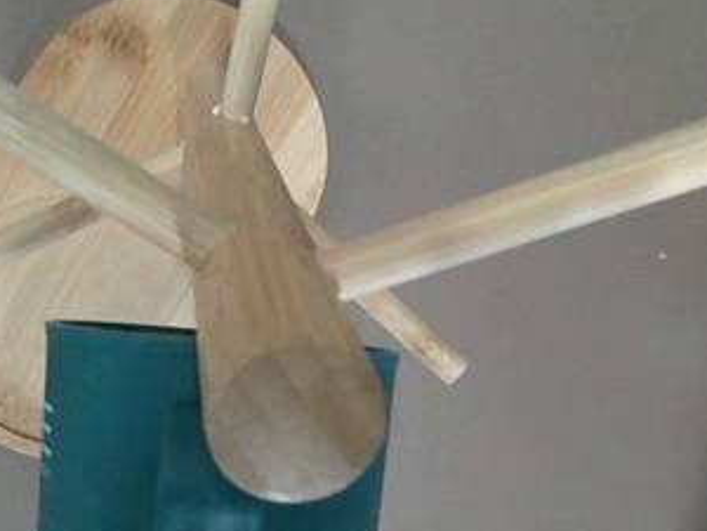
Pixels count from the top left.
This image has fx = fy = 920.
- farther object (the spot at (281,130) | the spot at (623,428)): The spot at (623,428).
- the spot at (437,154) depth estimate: 41.8cm.
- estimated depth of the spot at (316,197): 40.3cm.
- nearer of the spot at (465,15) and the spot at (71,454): The spot at (71,454).
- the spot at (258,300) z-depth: 13.2cm.
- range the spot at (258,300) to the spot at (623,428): 39.6cm.
